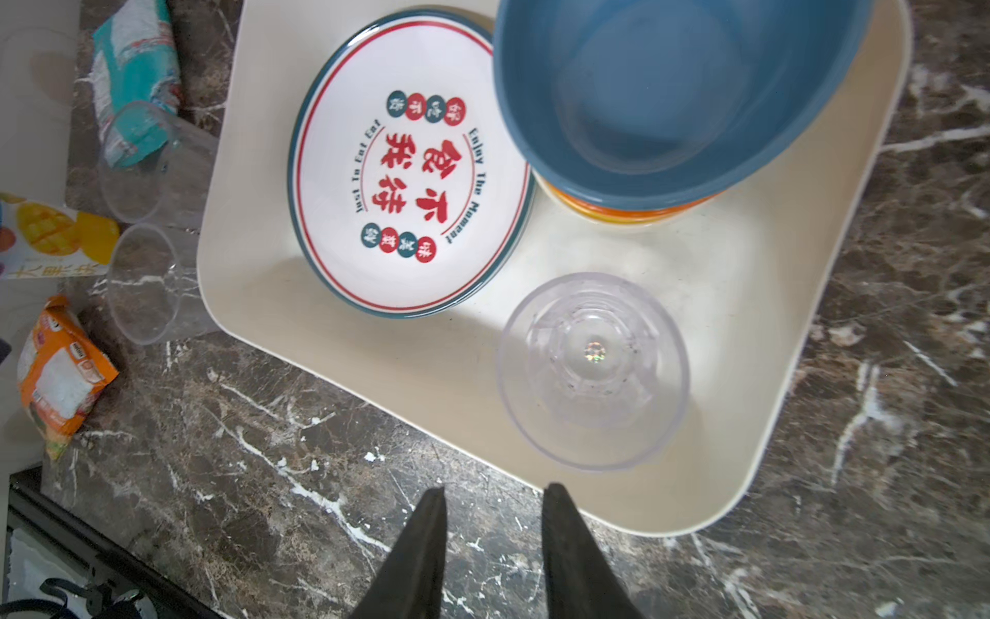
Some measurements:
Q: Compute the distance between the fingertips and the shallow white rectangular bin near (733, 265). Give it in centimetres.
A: 20.4 centimetres
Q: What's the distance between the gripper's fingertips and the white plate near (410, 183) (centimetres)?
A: 22.5 centimetres
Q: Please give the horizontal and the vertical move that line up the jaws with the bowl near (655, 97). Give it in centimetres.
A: Right 7.2 centimetres / up 9.6 centimetres
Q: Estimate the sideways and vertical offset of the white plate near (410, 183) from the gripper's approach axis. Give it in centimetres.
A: Left 6.1 centimetres / up 4.7 centimetres
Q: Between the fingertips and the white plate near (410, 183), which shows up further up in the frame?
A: The white plate near (410, 183)
